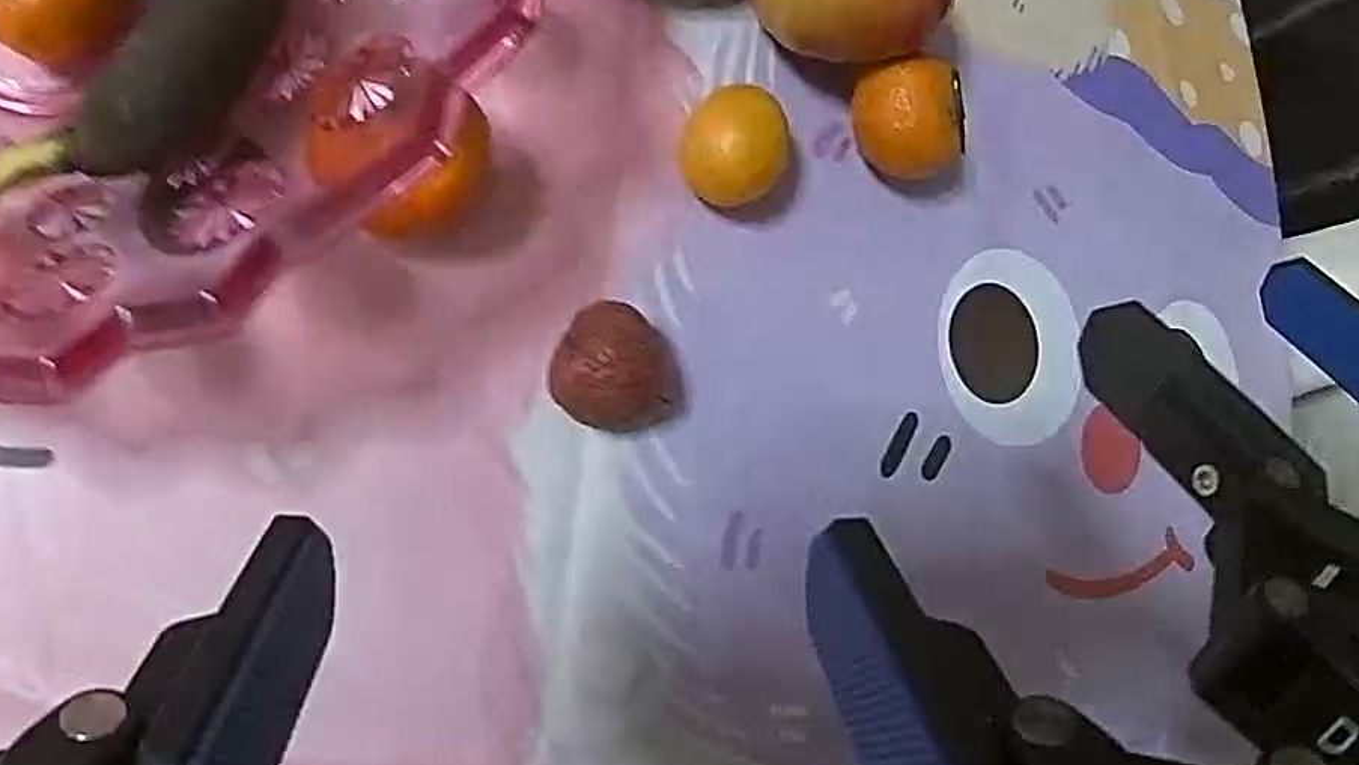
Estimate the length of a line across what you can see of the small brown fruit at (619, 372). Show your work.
Physical size ≈ 3.2 cm
Endpoints: (576, 420), (659, 329)
Size in pixels = sqrt((659 - 576)^2 + (420 - 329)^2) = 123 px
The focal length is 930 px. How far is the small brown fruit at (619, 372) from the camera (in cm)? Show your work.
Distance from the camera = focal length * physical size / size in pixels = 930 * 3.2 / 123 = 24.2 cm
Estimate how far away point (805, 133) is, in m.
0.286
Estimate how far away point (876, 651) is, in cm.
9.2
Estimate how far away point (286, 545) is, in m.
0.108
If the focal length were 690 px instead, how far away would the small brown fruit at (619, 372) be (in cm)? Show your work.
Distance from the camera = focal length * physical size / size in pixels = 690 * 3.2 / 123 = 18.0 cm
